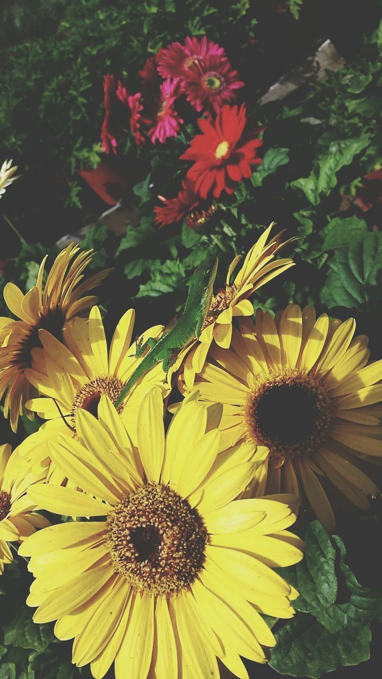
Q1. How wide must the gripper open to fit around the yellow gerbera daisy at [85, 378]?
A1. Maybe 8.7 cm.

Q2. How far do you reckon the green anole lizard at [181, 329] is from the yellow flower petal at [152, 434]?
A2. Looks like 4.2 cm.

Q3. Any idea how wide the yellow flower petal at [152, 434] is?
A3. Best guess: 1.0 cm.

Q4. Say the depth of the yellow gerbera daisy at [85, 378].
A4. Estimated at 38.7 cm.

